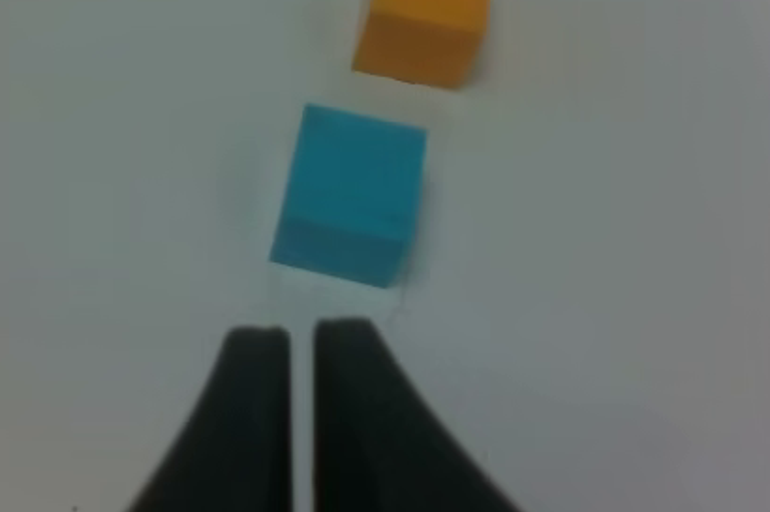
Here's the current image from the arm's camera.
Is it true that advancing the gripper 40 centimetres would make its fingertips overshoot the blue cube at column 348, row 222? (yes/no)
yes
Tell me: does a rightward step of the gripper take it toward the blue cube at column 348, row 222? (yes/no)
yes
